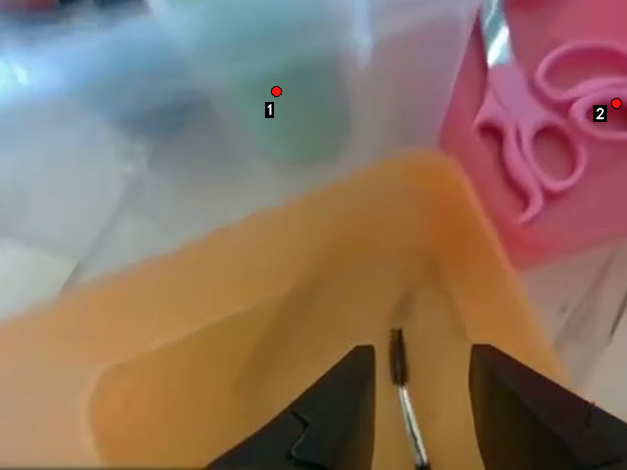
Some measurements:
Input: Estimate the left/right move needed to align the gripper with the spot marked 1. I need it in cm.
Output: 6.2 left
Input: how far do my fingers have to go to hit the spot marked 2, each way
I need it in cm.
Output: 9.7 right / 5.4 up / 14.1 forward
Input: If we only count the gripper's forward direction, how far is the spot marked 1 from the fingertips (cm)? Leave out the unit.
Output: 16.3
